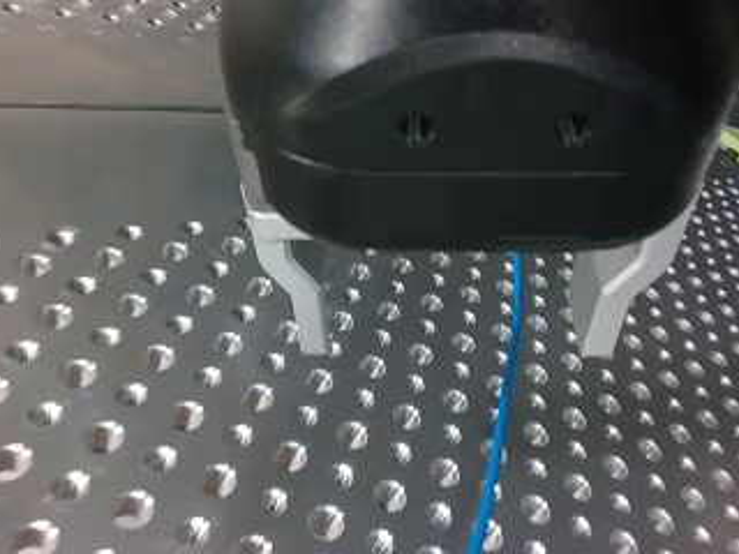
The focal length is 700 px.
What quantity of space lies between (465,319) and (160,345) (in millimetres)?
110

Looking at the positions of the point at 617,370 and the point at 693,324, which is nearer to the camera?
the point at 617,370

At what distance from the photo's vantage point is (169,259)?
22.1 centimetres

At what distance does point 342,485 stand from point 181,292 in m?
0.076

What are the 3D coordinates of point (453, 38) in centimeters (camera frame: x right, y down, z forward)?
(0.8, -2.4, 7.1)

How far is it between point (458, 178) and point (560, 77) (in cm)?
1.7

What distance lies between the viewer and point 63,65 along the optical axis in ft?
0.918

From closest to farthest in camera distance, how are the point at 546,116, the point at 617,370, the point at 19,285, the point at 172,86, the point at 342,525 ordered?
1. the point at 546,116
2. the point at 342,525
3. the point at 19,285
4. the point at 617,370
5. the point at 172,86

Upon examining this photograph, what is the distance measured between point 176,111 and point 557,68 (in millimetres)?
238

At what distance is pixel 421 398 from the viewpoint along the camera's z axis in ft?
0.700

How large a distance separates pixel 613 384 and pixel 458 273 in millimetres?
71

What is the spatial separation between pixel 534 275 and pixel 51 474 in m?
0.197

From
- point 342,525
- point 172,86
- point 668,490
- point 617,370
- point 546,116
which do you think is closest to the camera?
point 546,116

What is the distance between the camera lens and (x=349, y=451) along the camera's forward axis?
7.45 inches

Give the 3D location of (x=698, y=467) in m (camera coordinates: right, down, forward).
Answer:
(0.114, 0.066, 0.236)

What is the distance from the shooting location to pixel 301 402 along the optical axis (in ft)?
0.645

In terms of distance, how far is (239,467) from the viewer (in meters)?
0.174

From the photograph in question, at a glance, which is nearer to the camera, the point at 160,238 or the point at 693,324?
the point at 160,238

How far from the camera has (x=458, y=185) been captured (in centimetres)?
8.5

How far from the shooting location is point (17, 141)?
237 millimetres

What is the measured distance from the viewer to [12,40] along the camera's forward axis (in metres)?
0.280

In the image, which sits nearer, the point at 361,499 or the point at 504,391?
the point at 361,499

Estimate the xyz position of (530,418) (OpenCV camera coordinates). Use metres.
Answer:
(0.052, 0.046, 0.225)
